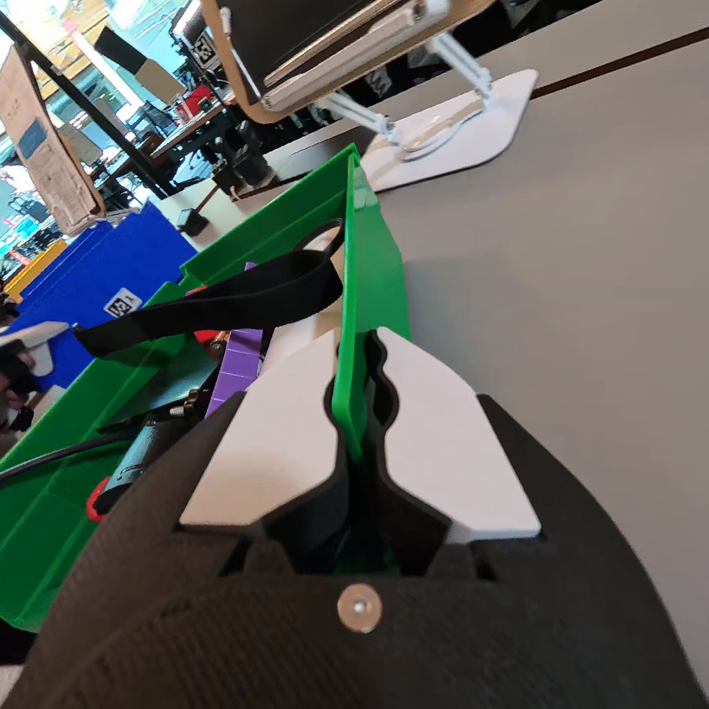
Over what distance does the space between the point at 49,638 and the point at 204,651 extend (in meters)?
0.023

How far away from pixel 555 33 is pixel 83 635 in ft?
2.103

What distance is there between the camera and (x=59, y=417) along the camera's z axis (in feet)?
0.853

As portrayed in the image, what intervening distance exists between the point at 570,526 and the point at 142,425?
0.838 feet

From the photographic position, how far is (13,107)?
1138mm

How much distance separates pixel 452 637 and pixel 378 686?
0.036 ft

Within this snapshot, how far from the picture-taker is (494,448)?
8.0cm

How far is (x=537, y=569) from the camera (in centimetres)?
5.9

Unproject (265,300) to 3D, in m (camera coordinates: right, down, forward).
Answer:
(-0.044, -0.027, 0.187)

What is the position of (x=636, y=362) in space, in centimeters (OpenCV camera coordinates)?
(14.8, 0.4, 18.9)

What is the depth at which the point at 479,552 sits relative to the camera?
6.2cm

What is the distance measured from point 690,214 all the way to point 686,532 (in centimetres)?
18.6

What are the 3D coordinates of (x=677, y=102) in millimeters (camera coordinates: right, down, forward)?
(246, -191, 273)

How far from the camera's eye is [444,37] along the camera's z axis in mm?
330

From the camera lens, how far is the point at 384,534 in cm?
7.9

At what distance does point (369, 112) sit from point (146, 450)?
469mm

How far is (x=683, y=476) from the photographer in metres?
0.154

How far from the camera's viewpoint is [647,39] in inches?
13.27
